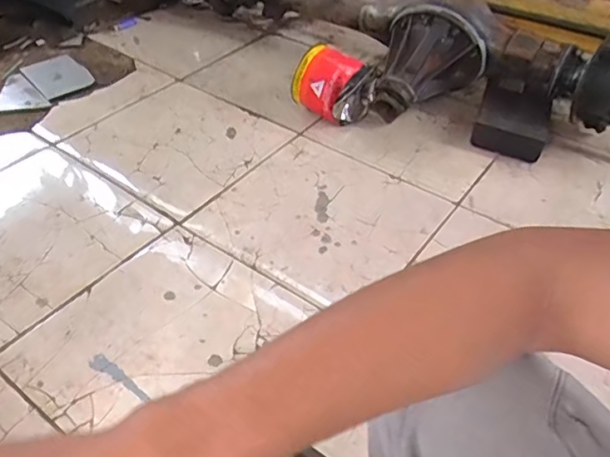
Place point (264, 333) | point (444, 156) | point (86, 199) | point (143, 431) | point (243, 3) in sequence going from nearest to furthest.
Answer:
point (143, 431) < point (264, 333) < point (86, 199) < point (444, 156) < point (243, 3)

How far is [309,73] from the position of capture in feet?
4.13

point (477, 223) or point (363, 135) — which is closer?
point (477, 223)

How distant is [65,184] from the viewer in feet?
3.61

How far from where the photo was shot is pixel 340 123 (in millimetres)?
1315

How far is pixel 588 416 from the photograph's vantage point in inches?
12.61

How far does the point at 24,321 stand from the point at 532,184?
103.6cm

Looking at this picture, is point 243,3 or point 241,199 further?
point 243,3

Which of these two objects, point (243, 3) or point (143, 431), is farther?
point (243, 3)

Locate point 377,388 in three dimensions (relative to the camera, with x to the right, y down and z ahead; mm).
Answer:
(36, 79, 273)

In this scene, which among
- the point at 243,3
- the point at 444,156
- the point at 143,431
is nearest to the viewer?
the point at 143,431

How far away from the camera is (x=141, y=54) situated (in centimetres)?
147.6

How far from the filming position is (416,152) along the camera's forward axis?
1.26 m

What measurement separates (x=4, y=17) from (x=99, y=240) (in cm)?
96.0

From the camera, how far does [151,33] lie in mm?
1583

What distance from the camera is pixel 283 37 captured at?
1.69 metres

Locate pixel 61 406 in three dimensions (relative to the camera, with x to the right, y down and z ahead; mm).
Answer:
(-349, 256, 761)

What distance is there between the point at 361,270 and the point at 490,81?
0.64m

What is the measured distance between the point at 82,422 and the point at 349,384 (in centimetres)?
62.1

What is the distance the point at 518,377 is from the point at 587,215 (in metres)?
0.96

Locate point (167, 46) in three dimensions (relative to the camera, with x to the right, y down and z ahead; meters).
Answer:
(-0.410, -0.546, 1.608)

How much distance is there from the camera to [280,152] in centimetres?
123.3

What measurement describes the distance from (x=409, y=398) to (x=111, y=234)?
0.85 m
